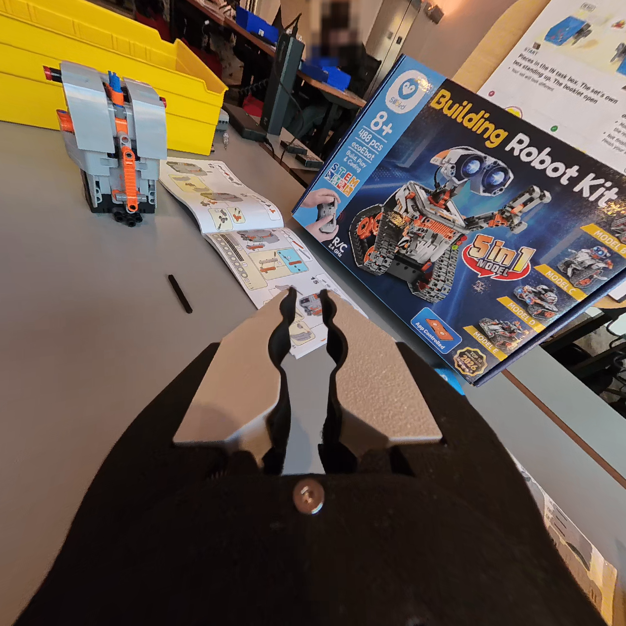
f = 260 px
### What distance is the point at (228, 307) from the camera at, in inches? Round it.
10

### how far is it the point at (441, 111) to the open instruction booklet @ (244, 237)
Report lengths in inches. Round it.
10

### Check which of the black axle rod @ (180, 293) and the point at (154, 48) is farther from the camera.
point at (154, 48)

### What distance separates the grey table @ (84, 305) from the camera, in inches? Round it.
8

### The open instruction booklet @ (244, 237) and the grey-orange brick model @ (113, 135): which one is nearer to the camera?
grey-orange brick model

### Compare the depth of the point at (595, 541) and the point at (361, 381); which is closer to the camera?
point at (361, 381)

